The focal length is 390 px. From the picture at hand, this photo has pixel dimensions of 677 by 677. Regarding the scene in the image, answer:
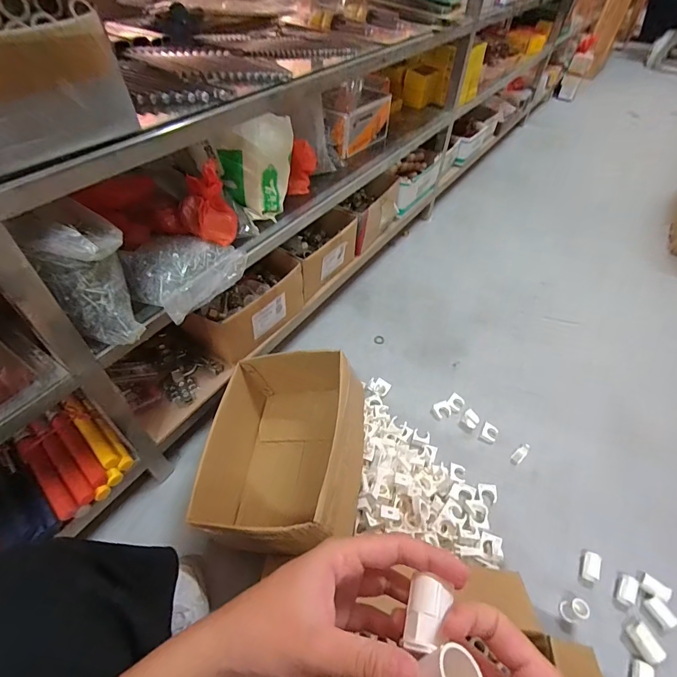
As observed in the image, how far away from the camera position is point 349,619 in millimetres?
232

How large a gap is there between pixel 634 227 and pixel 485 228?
0.558 meters

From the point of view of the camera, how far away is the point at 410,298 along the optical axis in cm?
108.3

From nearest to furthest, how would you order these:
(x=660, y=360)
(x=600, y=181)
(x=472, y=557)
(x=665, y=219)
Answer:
1. (x=472, y=557)
2. (x=660, y=360)
3. (x=665, y=219)
4. (x=600, y=181)

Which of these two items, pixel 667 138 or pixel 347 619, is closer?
pixel 347 619

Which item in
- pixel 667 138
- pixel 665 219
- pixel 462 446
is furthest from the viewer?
pixel 667 138

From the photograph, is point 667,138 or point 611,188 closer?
point 611,188

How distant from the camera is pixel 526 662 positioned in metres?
0.188

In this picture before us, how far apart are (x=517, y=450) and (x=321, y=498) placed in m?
0.462

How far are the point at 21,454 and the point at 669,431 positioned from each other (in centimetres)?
118.6

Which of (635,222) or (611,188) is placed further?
(611,188)

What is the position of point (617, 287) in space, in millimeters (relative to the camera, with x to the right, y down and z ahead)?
(782, -143, 1081)

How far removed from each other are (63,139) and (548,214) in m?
1.516

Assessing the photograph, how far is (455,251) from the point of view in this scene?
1229mm

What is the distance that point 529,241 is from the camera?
130.1 centimetres

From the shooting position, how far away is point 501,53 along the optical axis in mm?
1414

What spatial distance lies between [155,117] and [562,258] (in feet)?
3.902

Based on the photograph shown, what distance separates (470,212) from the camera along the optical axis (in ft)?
4.484

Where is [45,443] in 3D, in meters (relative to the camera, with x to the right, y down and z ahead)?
(-0.446, 0.159, 0.585)

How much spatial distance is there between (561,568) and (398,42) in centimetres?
96.2

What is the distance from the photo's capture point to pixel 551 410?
83.5 cm

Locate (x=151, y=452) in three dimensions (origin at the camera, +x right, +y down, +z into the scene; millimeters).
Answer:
(-309, 188, 636)

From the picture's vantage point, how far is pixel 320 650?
0.590 ft
